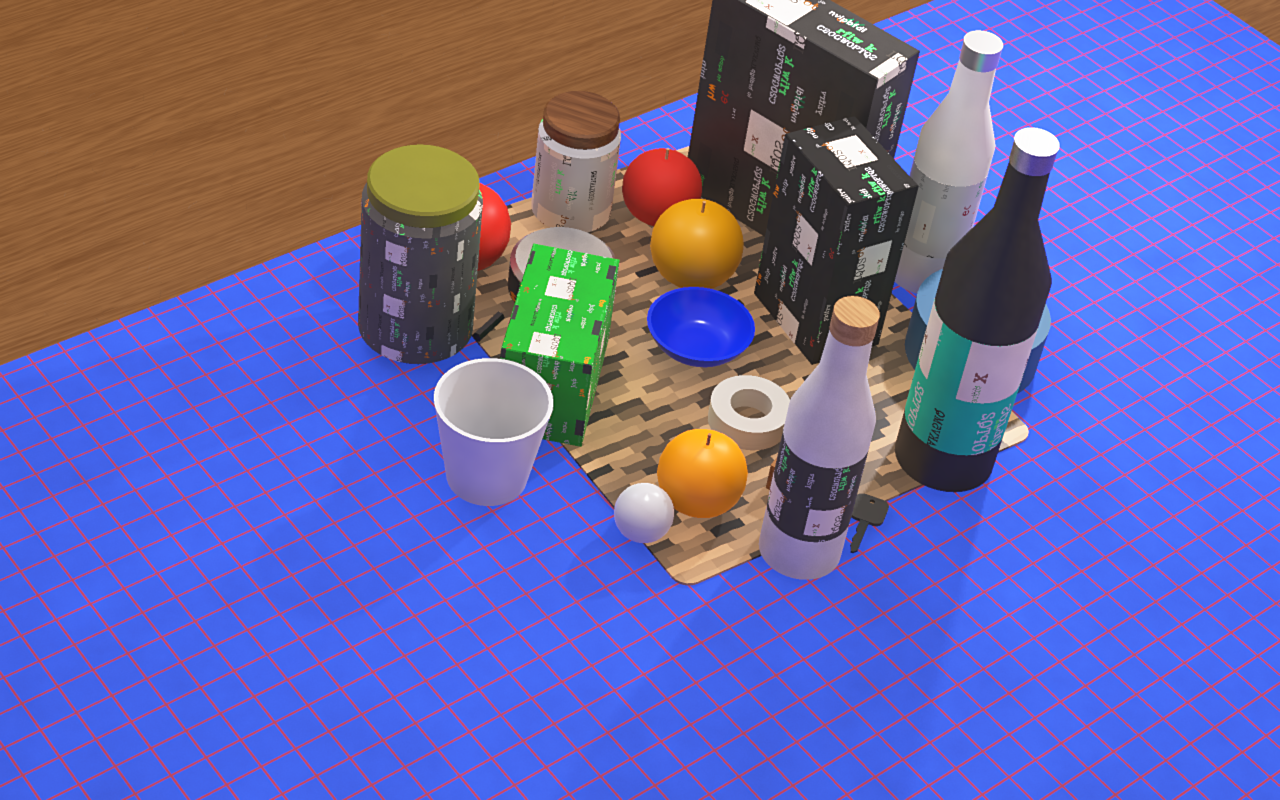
Input: I'd like to know the distance between the spot at pixel [722, 121] and the key at [867, 516]. Tell me briefly.
Output: Just about 0.38 m.
Input: Checking: how far is the jar at [419, 254] from my camera right now? Tell me briefly.
Output: Depth: 1.61 m.
Input: Is the spot at pixel [342, 223] further back in the scene than the key at [867, 516]? Answer yes or no.
Output: yes
Input: How far back from the lens is the bottle at [951, 163]? Tell me briefly.
Output: Looks like 1.73 m.
Input: What's the distance to the spot at pixel [963, 370] from the camera position? Answer in a sentence.
Output: It's roughly 1.58 m from the lens.
Input: Of the spot at pixel [722, 121] and the spot at pixel [674, 94], which lies nearer to the camera? Tell me briefly.
Output: the spot at pixel [722, 121]
Input: camera to the spot at pixel [875, 389] distance pls
Tell me briefly.
Output: About 1.74 m.
Input: Find the distance between the spot at pixel [65, 172] and the camera. Answer in a sentence.
Output: I'd estimate 3.16 m.
